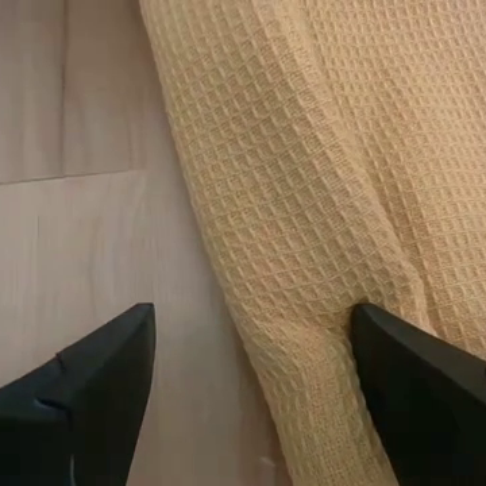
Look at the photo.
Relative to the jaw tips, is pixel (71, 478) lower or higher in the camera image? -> lower
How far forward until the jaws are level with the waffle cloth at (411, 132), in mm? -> 29 mm
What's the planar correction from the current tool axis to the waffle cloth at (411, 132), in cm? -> right 4.4 cm, up 4.2 cm
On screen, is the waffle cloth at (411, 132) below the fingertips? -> no
